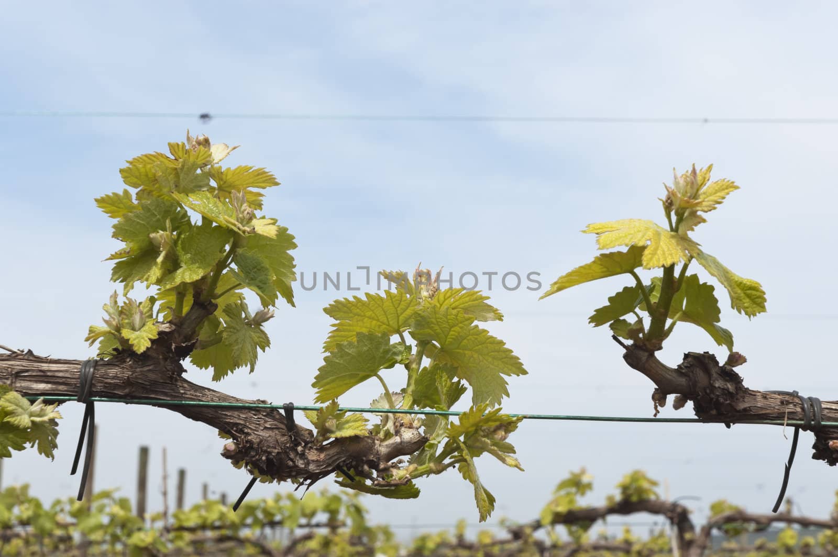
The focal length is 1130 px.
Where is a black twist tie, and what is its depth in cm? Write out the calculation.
Position in the image: (85, 423)
Edges: (79, 500), (88, 359)
Size in the image = √((88 - 79)² + (500 - 359)²) = 141 px
True size ≈ 7.3 cm
Depth = focal length · true size / size in the image = 1130 · 7.3 / 141 = 58.5 cm
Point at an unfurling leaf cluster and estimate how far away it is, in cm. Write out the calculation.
Position in the image: (422, 377)
Edges: (375, 294), (490, 513)
Size in the image = √((490 - 375)² + (513 - 294)²) = 247 px
True size ≈ 13.2 cm
Depth = focal length · true size / size in the image = 1130 · 13.2 / 247 = 60.4 cm
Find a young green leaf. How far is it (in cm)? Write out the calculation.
Position in the image: (469, 351)
Edges: (421, 309), (508, 390)
Size in the image = √((508 - 421)² + (390 - 309)²) = 119 px
True size ≈ 6.4 cm
Depth = focal length · true size / size in the image = 1130 · 6.4 / 119 = 60.8 cm
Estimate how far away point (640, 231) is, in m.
0.557
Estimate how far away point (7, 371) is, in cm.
59.1
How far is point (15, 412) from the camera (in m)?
0.576
